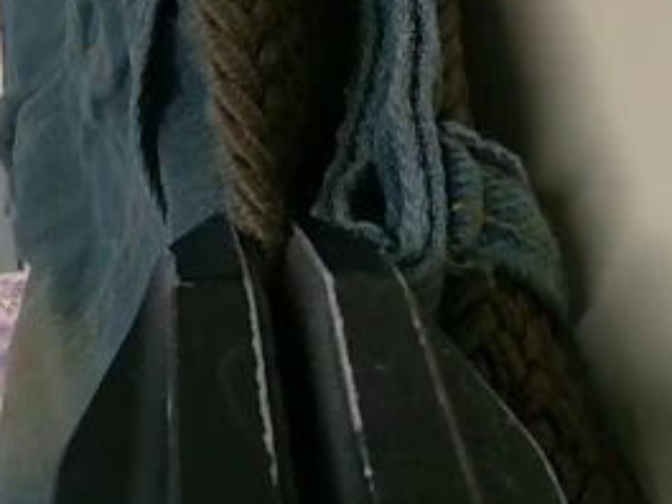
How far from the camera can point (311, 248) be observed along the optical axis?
0.277 ft

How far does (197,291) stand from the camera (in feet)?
0.248

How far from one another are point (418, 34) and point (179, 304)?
1.82 inches

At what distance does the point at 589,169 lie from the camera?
113 millimetres

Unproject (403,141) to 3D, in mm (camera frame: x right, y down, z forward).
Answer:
(6, -11, 99)

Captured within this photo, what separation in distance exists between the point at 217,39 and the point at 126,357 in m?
0.037

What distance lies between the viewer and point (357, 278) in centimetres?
8.0

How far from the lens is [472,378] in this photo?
0.074 m

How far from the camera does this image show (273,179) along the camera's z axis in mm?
93

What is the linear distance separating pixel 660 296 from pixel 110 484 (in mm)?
64

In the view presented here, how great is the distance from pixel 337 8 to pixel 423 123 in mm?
18

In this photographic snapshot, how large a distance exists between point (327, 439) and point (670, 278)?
2.00 inches

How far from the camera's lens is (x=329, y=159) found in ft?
0.332

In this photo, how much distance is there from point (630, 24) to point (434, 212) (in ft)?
0.099

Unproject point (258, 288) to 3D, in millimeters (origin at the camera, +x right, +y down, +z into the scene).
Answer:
(-6, 3, 78)

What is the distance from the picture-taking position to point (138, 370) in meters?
0.071

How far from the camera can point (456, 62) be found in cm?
10.8

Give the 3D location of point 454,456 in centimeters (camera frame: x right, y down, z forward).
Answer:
(0.7, 1.3, 6.7)
